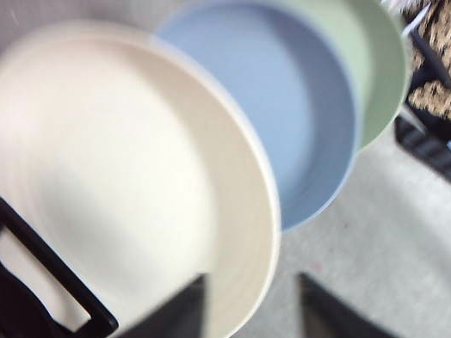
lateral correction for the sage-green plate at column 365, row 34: Right by 0.118 meters
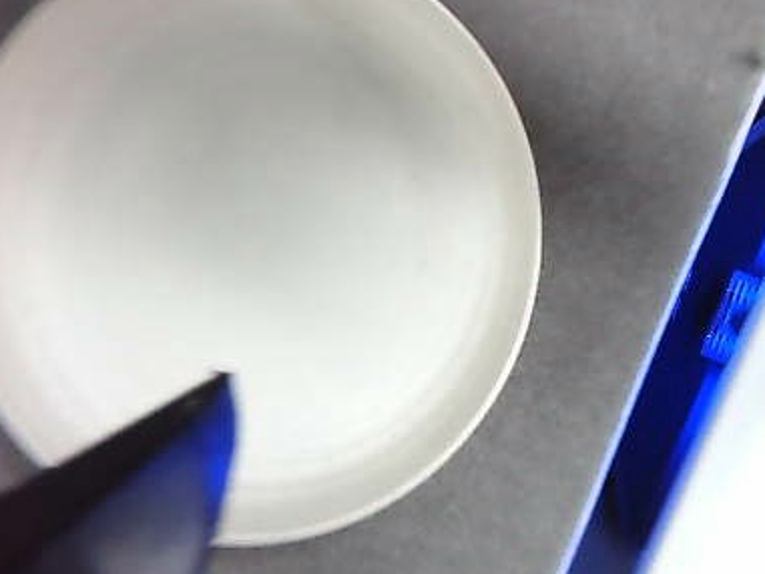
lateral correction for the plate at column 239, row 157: Left by 0.091 meters
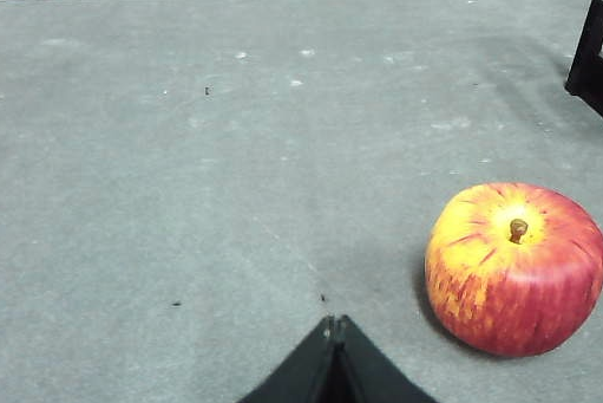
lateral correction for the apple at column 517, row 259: Right by 0.070 meters
